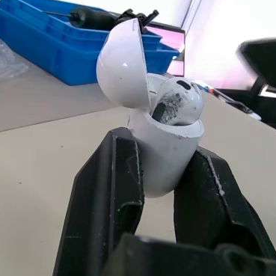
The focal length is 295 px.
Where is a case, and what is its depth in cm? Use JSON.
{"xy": [155, 144], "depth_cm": 7.8}
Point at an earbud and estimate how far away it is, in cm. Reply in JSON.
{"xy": [177, 102], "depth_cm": 7.9}
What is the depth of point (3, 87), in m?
0.378
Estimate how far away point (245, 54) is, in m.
0.157
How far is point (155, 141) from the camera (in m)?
0.078
